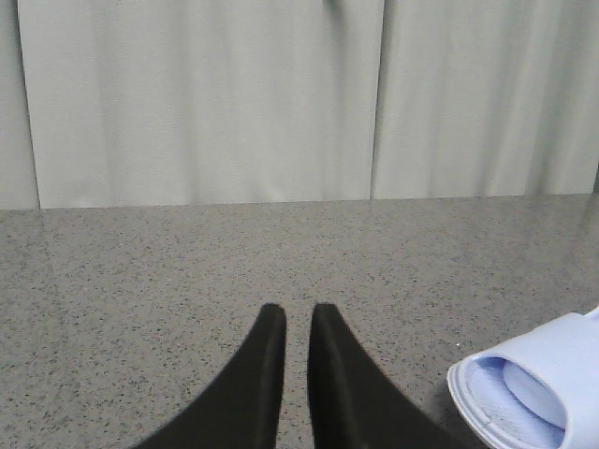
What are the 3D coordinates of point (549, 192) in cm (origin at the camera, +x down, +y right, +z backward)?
(-2.2, 40.3, -75.2)

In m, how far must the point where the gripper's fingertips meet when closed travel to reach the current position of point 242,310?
0.29

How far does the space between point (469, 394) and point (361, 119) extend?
16.33 inches

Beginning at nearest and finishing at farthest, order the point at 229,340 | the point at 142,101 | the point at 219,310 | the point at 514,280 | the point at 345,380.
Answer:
1. the point at 345,380
2. the point at 229,340
3. the point at 219,310
4. the point at 514,280
5. the point at 142,101

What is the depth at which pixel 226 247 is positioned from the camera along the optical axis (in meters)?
0.51

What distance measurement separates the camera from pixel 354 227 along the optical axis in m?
0.57

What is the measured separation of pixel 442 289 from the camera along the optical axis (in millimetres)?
454

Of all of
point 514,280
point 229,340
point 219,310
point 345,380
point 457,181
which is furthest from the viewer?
point 457,181

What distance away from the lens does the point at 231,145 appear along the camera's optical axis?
2.007 feet

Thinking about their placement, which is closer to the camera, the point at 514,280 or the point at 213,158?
the point at 514,280

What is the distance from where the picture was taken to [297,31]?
1.847ft

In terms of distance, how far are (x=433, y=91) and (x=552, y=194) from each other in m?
0.29

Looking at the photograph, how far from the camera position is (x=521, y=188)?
729 millimetres

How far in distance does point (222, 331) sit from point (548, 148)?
0.61m

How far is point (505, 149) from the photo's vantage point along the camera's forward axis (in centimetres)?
69.3

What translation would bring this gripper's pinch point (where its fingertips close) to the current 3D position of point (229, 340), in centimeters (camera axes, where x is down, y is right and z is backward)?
(7.3, -5.5, -24.8)

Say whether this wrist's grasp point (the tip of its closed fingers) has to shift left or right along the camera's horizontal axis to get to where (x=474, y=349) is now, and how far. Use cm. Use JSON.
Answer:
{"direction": "right", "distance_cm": 14.0}

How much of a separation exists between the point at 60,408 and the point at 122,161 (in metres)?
0.34

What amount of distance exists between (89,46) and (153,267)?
10.05 inches

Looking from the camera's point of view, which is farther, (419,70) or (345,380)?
(419,70)

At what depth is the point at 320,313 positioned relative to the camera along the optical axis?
0.346 feet

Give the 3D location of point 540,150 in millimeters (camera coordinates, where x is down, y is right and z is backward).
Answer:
(-88, 377, -730)

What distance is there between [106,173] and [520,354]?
48.3 cm

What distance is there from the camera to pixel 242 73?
0.58 meters

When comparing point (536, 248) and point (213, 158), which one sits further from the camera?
point (213, 158)

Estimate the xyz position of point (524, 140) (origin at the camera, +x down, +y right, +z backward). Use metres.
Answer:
(-0.097, 0.335, -0.694)

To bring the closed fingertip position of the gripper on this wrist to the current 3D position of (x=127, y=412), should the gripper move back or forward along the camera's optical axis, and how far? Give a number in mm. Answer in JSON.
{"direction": "forward", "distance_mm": 179}
